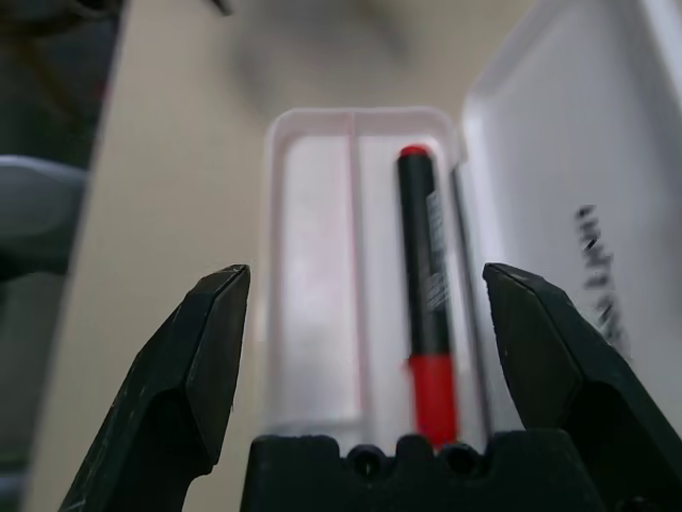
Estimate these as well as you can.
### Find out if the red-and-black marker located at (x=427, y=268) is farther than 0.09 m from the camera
yes

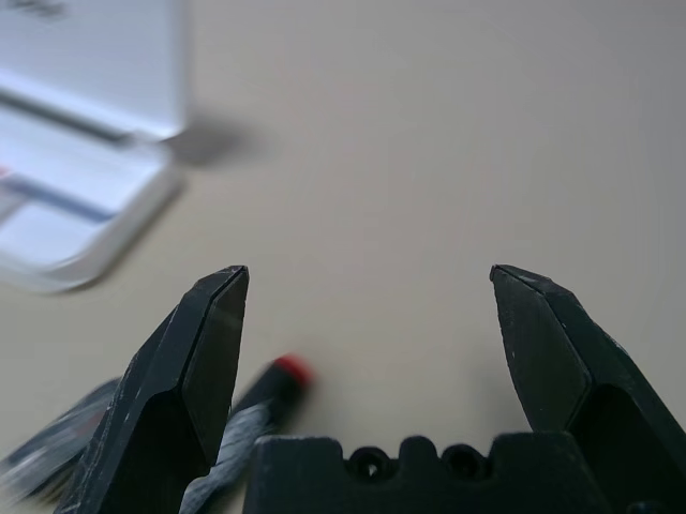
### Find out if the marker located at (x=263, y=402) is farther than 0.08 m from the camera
yes

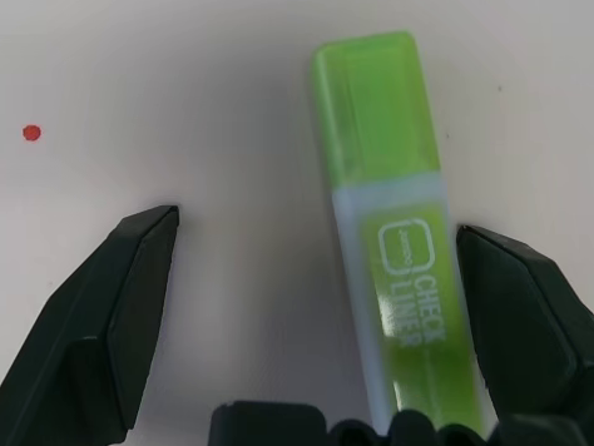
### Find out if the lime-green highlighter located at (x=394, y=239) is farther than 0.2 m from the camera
no

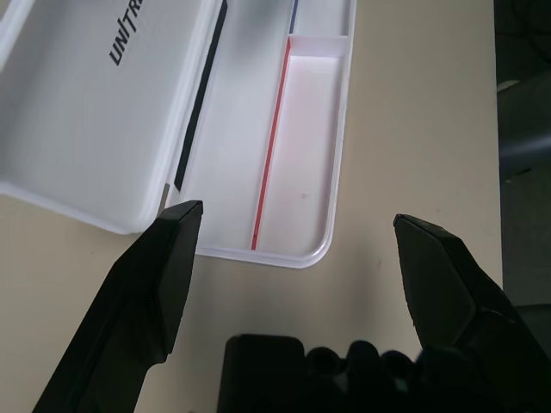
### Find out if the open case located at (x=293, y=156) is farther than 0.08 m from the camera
yes

